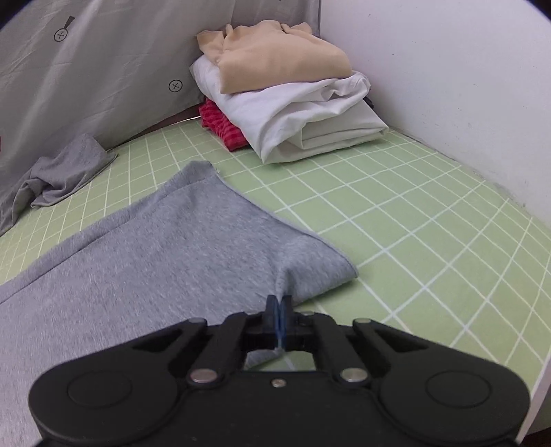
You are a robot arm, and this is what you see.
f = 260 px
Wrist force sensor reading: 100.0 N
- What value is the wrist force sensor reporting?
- The wrist force sensor is reporting 100.0 N.
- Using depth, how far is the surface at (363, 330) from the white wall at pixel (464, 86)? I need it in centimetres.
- The segment joining the surface at (363, 330) and the white wall at pixel (464, 86) has a length of 37.1 cm.
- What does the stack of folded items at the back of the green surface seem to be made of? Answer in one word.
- Fabric
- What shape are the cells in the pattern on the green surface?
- The cells are four-sided, like squares or rectangles in a grid.
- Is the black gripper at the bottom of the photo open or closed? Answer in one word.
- Closed
